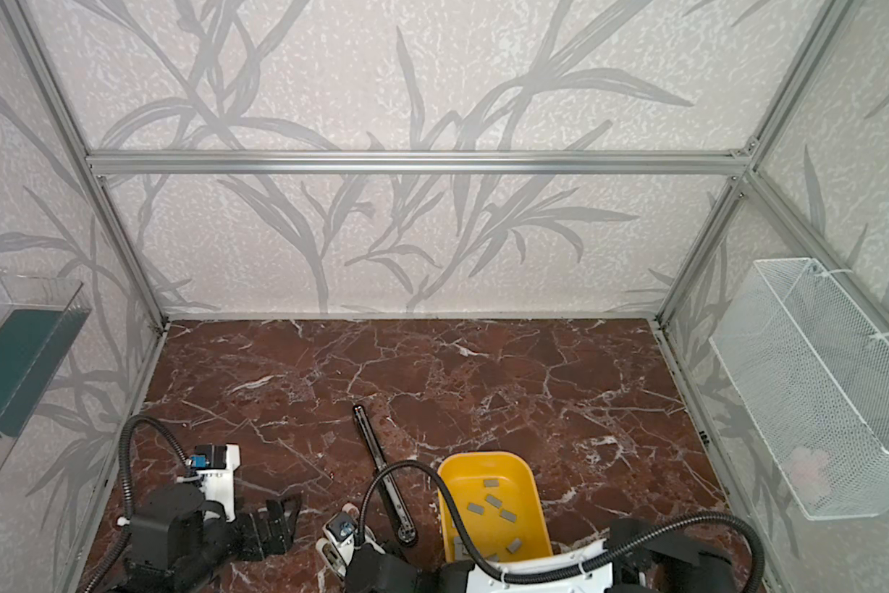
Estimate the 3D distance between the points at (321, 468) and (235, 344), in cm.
38.1
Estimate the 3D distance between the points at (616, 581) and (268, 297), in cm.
97.1
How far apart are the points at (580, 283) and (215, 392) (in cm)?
84.5
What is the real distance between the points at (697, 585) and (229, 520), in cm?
48.9
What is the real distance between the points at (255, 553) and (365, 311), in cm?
73.7
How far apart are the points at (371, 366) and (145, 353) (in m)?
0.533
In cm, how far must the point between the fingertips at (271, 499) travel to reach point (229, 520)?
10.5
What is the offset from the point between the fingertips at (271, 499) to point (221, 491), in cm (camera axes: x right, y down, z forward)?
-3.9, -3.3, -9.4
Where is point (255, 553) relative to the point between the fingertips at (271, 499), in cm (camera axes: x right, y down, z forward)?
0.3, 3.9, -10.1
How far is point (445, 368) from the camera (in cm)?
114.8
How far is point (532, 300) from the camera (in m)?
1.260
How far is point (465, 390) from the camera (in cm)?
110.9
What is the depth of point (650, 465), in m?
1.001
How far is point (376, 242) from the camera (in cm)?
112.7
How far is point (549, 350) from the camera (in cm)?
118.7
